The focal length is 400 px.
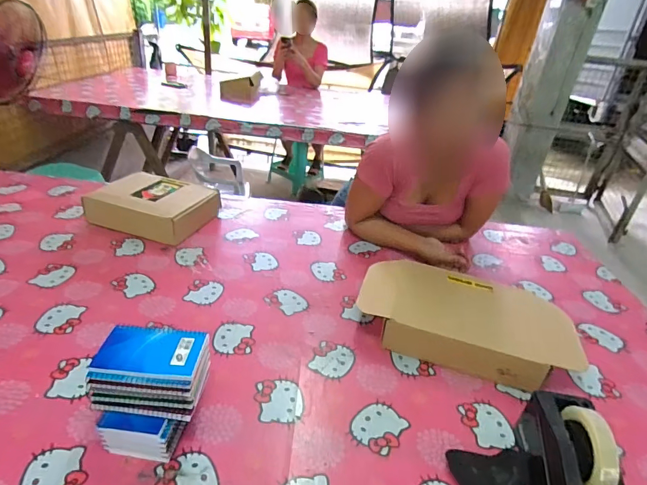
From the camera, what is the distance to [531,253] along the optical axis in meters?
1.109

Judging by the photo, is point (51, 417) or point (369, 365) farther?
point (369, 365)

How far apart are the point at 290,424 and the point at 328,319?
24.2 centimetres

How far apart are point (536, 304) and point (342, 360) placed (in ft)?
1.286

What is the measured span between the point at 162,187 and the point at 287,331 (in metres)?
0.581

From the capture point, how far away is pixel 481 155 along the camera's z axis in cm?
90.9

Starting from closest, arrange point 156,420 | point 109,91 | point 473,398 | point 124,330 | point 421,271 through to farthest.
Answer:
point 156,420, point 124,330, point 473,398, point 421,271, point 109,91

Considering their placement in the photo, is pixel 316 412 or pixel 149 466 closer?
pixel 149 466

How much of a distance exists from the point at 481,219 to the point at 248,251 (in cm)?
59.9

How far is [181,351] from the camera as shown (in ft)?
1.740

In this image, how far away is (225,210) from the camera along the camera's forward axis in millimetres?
1163

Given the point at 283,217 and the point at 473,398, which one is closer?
the point at 473,398

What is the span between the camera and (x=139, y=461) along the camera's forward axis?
513 mm

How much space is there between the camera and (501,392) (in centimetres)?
68.2

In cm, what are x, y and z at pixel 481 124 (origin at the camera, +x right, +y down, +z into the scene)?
(33.5, -25.1, 86.6)

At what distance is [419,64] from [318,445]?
72.0cm

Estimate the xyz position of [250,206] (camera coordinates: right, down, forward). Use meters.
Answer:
(-0.226, -0.109, 1.212)

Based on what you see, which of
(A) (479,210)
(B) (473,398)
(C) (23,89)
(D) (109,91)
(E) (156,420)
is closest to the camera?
(E) (156,420)

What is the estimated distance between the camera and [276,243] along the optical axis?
1022 millimetres

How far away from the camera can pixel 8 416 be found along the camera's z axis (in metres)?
0.548

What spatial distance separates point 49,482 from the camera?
0.482 m

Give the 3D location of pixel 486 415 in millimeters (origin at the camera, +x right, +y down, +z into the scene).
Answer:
(254, 270, 636)

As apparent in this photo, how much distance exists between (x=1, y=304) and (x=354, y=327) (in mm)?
673
